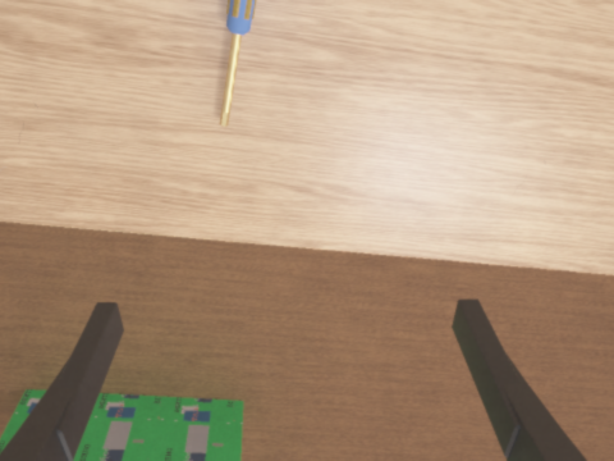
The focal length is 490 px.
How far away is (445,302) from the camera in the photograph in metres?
1.523

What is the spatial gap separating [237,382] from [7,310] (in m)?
0.737

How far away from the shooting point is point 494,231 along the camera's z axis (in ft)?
1.360

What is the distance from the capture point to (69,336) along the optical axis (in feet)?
4.862

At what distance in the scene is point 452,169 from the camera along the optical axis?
383 millimetres

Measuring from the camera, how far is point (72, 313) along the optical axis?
1.438 meters

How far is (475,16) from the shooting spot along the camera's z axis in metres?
0.327

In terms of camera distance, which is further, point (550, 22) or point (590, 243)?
point (590, 243)

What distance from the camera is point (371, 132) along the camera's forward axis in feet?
1.188

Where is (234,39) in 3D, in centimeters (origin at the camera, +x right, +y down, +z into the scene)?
(-4.6, -12.2, 31.1)

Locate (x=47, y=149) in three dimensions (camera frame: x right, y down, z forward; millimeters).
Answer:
(-188, -59, 349)

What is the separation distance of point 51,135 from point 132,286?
113.3 cm

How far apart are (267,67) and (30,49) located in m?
0.156

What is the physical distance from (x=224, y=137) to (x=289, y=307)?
3.849ft

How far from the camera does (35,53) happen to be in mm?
316

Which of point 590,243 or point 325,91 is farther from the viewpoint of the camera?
point 590,243
